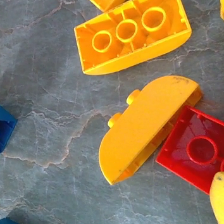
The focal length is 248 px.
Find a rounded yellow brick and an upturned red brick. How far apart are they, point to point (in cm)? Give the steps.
Rounded yellow brick: pixel (147, 125), depth ≈ 11.8 cm
Upturned red brick: pixel (219, 150), depth ≈ 11.3 cm
Difference across the image ≈ 3.5 cm
Depth difference = 11.8 - 11.3 = 0.5 cm
Straight-line distance = √(difference across the image² + depth difference²) = √(3.5² + 0.5²) = 3.5 cm
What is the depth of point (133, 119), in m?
0.121
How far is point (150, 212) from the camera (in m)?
0.140
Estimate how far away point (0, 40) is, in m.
0.227
